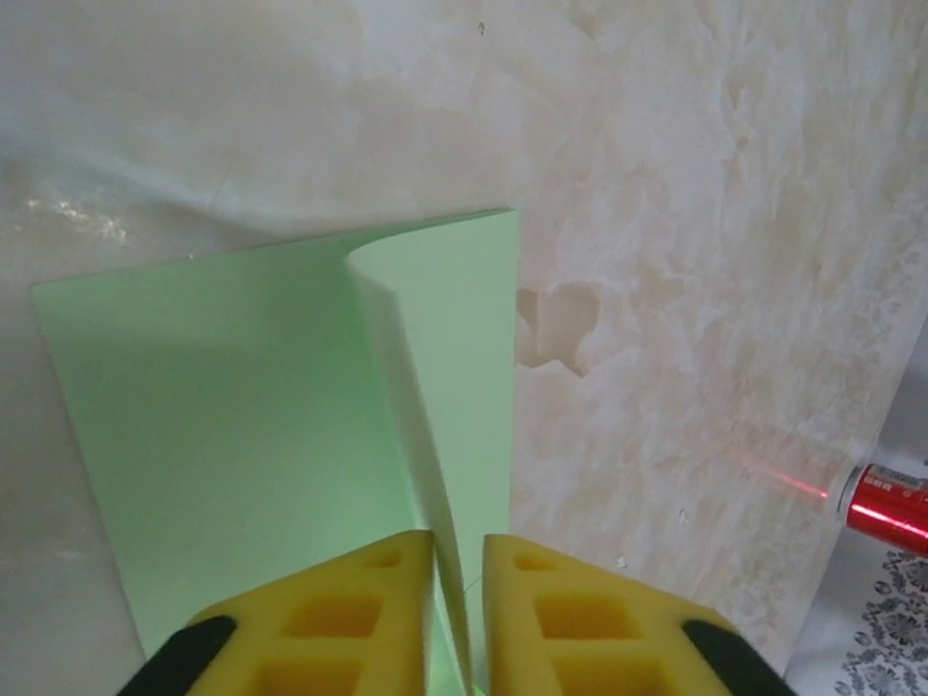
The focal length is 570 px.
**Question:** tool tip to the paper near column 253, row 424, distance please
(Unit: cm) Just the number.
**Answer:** 4.6

